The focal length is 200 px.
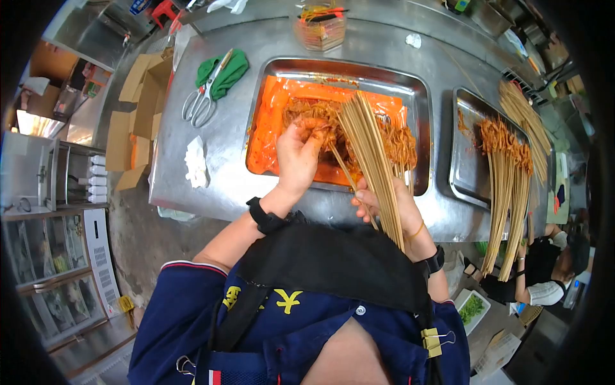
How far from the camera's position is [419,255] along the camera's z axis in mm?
257

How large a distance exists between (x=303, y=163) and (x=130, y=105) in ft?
6.72

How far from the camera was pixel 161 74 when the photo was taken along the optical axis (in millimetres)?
802

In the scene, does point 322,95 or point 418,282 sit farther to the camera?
point 322,95

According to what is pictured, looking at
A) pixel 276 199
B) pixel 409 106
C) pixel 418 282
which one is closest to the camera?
pixel 418 282

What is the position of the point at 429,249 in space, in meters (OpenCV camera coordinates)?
(0.200, 0.091, 0.250)

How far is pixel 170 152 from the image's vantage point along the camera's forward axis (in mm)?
450

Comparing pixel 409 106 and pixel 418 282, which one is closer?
pixel 418 282

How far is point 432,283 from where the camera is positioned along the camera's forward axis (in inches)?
9.75

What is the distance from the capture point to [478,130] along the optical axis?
35.7cm

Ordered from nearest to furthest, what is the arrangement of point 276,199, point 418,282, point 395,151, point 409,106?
point 418,282 → point 276,199 → point 395,151 → point 409,106

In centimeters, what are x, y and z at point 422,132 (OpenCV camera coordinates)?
(26.7, -12.6, 36.0)

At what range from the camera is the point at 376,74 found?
0.38m

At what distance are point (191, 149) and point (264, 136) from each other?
18.8cm

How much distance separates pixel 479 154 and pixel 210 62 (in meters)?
0.77

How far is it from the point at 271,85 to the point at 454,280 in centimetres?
128.0

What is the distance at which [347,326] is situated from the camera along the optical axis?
15.6cm

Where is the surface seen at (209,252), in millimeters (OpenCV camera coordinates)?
(-148, 101, 287)

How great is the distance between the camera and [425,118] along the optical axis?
0.35 m

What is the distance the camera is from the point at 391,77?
1.235 ft

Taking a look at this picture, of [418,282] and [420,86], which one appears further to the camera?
[420,86]

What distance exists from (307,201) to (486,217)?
48.2 cm

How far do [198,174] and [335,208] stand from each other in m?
0.32
